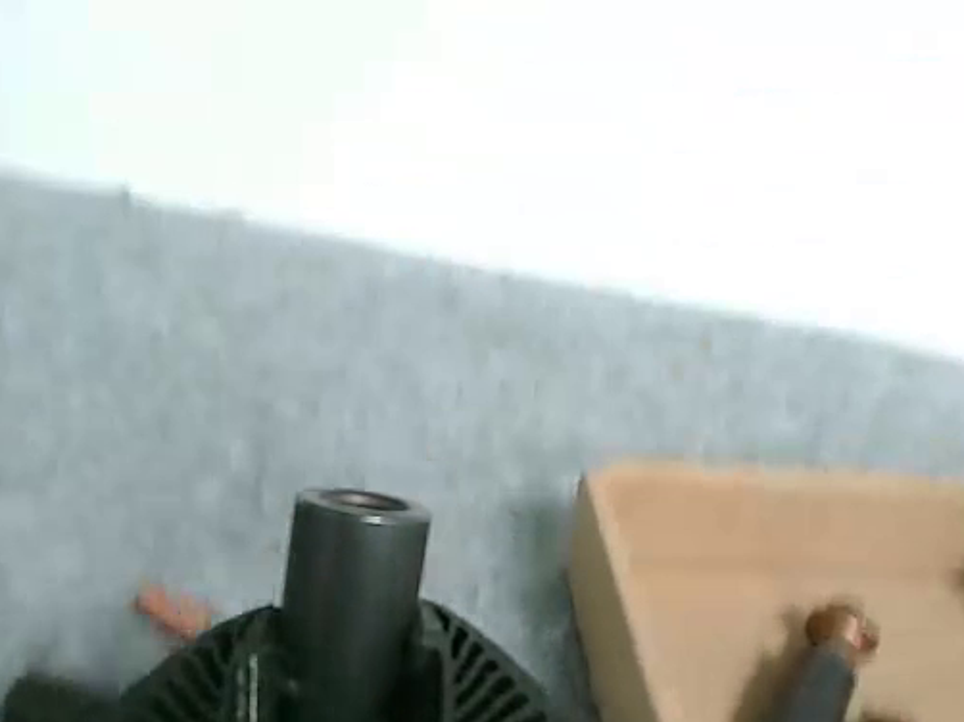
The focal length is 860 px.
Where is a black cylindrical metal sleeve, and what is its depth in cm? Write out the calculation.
Position in the image: (346, 623)
Endpoints: (278, 621), (408, 642)
Span in the image = sqrt((408 - 278)**2 + (642 - 621)**2) = 132 px
Physical span ~ 1.9 cm
Distance from the camera = focal length * physical span / span in the image = 860 * 1.9 / 132 = 12.4 cm
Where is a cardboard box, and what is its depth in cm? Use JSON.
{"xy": [699, 567], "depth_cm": 28.7}
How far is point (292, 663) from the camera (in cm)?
12.0
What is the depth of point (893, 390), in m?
0.392
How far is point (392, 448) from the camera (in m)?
0.324
